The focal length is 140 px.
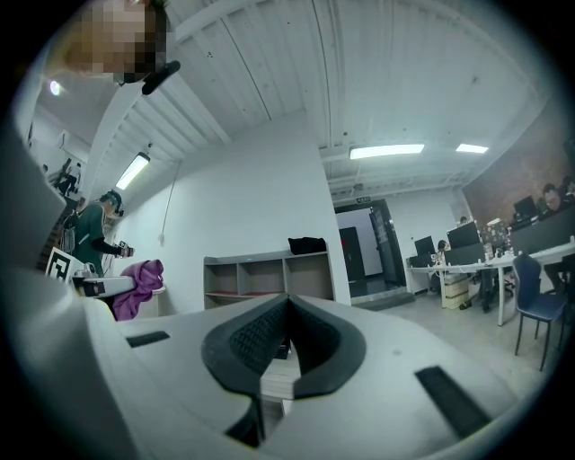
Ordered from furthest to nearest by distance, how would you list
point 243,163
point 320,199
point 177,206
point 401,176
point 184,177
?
point 401,176, point 184,177, point 177,206, point 243,163, point 320,199

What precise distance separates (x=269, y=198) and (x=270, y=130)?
0.913m

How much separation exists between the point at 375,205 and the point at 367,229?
2.512ft

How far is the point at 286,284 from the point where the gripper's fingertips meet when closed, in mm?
667

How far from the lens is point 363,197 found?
2886 millimetres

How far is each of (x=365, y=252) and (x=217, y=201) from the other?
13.049 ft

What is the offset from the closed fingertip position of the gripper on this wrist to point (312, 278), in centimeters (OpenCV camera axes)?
(16.5, 27.5, 70.8)

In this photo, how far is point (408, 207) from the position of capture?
10.225ft

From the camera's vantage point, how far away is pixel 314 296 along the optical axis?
2.545ft

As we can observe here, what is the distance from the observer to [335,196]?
3339mm

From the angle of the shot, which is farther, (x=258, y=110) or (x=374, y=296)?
(x=374, y=296)

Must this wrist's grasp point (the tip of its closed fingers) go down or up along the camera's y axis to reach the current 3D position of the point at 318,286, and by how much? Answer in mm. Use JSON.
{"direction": "down", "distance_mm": 321}

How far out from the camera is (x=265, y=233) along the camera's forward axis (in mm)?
992

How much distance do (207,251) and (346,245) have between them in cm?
377.8

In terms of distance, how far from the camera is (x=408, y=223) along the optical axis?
3.030 meters

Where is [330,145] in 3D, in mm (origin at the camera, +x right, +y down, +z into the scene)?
(680, -1271, 1902)

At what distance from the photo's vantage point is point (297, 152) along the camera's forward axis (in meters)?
1.144

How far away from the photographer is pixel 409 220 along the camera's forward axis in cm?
303.6

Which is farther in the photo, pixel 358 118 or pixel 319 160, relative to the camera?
pixel 358 118

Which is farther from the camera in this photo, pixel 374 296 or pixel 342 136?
pixel 374 296

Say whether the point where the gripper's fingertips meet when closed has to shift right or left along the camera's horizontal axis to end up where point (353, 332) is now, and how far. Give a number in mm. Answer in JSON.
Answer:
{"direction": "right", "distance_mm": 36}

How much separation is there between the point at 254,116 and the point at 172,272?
2.052 metres

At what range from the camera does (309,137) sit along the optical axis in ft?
3.839

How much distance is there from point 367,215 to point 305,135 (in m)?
3.613

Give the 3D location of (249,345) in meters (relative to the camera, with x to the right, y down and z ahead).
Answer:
(-0.019, 0.060, 0.054)

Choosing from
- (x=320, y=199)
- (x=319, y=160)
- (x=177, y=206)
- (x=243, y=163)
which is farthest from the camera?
(x=177, y=206)

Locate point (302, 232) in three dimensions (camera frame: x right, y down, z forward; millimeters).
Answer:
(104, 41, 920)
